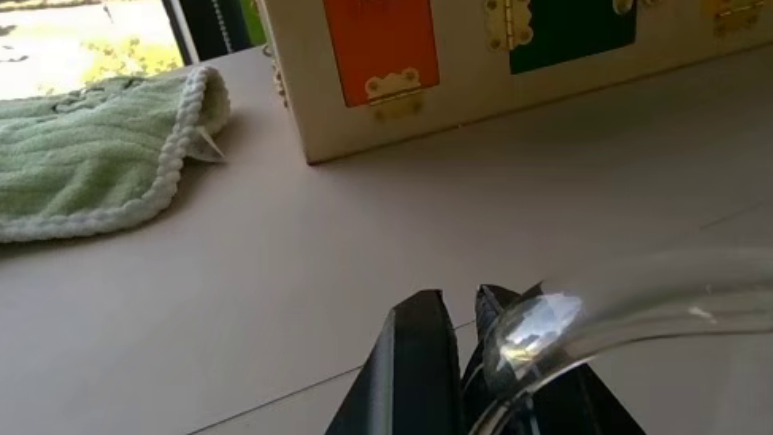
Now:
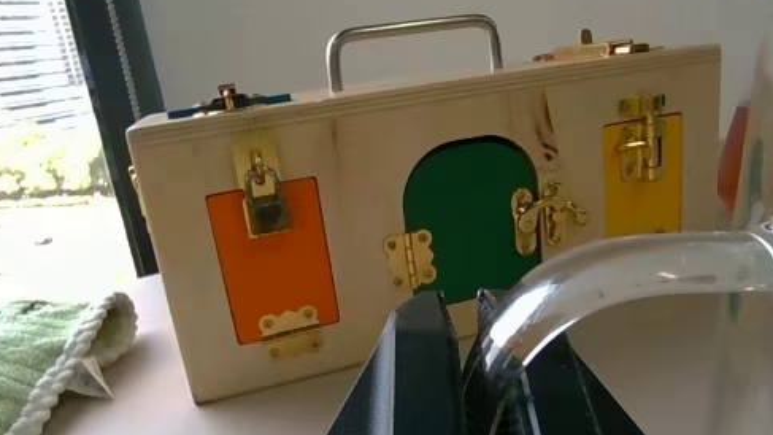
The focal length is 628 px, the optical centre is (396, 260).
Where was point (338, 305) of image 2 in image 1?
[439, 67]
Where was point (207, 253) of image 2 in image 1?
[316, 14]
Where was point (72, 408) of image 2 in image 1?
[193, 173]
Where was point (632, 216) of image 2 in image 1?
out of view
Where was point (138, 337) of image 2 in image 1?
[233, 111]
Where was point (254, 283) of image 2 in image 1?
[360, 45]
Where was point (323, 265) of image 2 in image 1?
[425, 26]
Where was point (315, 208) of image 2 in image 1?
out of view
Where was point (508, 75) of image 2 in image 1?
out of view
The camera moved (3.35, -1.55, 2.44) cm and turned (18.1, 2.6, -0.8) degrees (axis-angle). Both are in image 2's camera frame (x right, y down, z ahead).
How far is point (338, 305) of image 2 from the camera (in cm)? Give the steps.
Match in image 1: (439, 67)
Lens distortion: small
With the camera's turn undone = (439, 67) rotated by (-18.1, -2.6, 0.8) degrees = (410, 272)
Disparity in x = 410 - 338 = 72 px
Pixels from centre = 410 - 396 = 14 px
Depth = (focal length · move right - pixels from centre · move ahead) / disparity = (628 · 3.35 - 14 · 2.44) / 72 = (2103.8 - 34.16) / 72 = 2069.64 / 72 = 28.7 cm
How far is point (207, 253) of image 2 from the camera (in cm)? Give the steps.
Match in image 1: (316, 14)
Lens distortion: small
With the camera's turn undone = (316, 14) rotated by (-18.1, -2.6, 0.8) degrees = (295, 222)
Disparity in x = 295 - 207 = 88 px
Pixels from centre = 295 - 396 = -101 px
Depth = (focal length · move right - pixels from centre · move ahead) / disparity = (628 · 3.35 - (-101) · 2.44) / 88 = (2103.8 - (-246.44)) / 88 = 2350.24 / 88 = 26.7 cm
